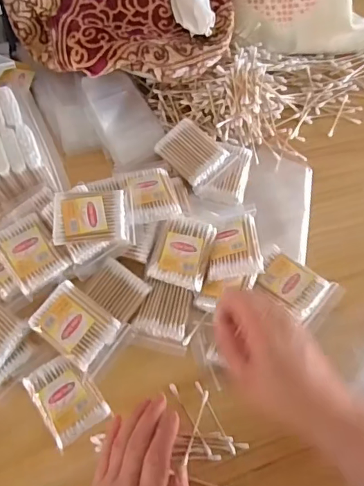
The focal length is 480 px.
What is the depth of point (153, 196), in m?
0.533
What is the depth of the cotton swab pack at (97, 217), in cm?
50.5
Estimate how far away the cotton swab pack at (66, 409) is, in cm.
47.2
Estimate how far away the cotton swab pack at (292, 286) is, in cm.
51.8
